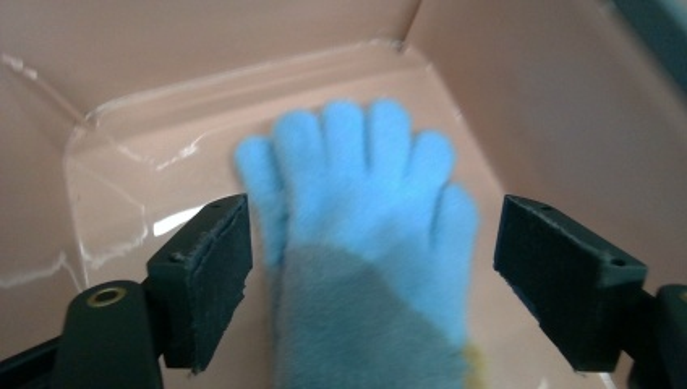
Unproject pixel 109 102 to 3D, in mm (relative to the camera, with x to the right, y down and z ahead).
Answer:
(-100, -39, 148)

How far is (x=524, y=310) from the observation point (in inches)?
5.87

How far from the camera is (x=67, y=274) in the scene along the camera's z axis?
0.127 meters

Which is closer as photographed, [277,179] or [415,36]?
[277,179]

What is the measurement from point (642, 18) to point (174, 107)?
0.553ft

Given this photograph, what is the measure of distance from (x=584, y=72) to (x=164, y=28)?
0.148m

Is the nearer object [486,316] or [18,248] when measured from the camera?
[18,248]

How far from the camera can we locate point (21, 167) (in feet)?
0.389

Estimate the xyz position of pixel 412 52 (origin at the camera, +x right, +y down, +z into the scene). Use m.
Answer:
(0.036, -0.074, 0.182)

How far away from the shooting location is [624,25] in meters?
0.100

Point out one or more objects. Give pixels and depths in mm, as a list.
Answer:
- blue glove (365,219): 128 mm

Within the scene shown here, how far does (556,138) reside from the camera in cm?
13.3

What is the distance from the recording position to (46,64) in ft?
0.399

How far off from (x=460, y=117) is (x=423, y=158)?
0.043 m

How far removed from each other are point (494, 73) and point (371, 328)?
0.117 meters

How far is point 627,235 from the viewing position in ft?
0.393

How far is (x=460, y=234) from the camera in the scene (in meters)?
0.137

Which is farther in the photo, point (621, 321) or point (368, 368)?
point (368, 368)
